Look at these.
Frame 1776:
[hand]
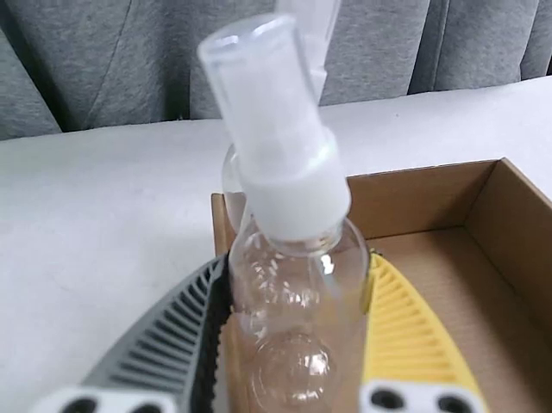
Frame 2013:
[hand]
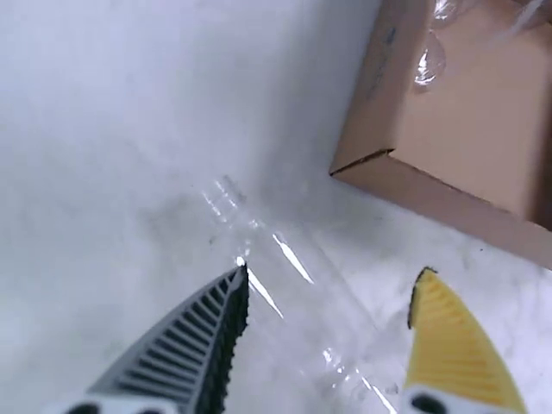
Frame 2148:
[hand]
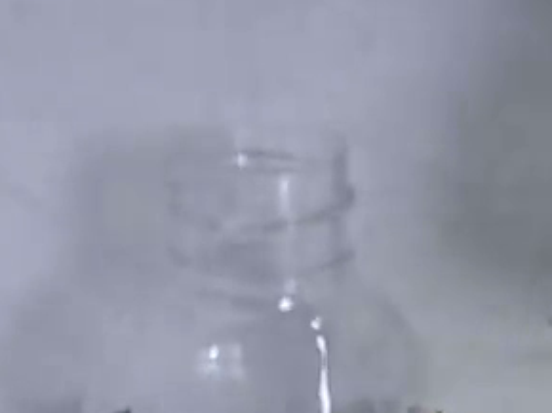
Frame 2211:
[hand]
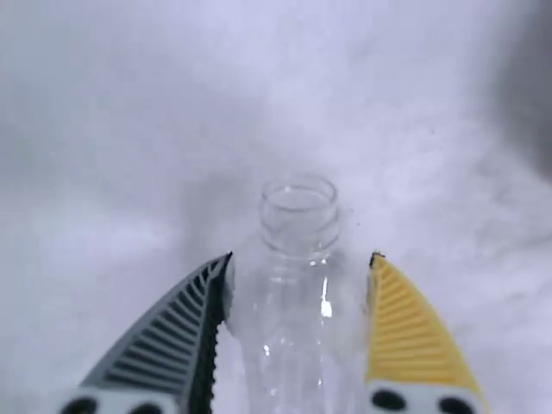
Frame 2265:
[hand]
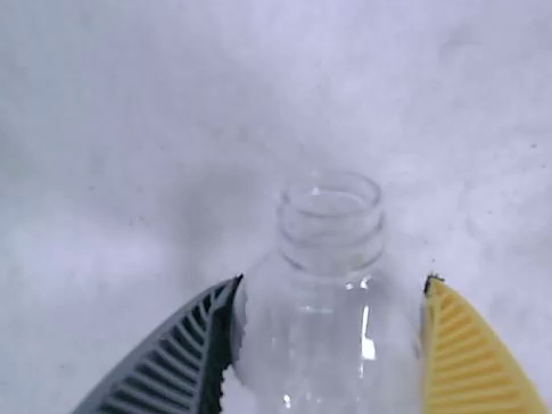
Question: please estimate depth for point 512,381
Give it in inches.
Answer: 4.2 in

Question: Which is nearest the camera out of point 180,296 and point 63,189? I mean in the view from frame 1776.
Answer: point 180,296

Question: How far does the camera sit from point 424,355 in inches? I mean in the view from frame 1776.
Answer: 3.4 in

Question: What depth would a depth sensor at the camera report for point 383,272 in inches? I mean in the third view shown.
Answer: 4.7 in

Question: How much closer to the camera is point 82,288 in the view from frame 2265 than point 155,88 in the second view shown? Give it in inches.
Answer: 1.2 in

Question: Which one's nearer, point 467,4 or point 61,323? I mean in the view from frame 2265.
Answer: point 467,4

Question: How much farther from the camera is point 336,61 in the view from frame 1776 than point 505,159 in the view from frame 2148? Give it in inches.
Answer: 9.3 in

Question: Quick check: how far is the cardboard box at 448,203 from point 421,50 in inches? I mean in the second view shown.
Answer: 2.6 in

